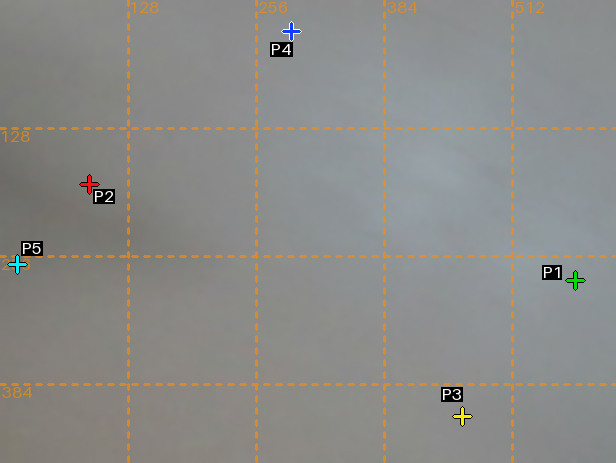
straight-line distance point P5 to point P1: 337 millimetres
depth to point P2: 449 millimetres
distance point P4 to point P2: 144 millimetres
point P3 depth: 508 millimetres
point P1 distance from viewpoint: 503 millimetres
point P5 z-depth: 451 millimetres
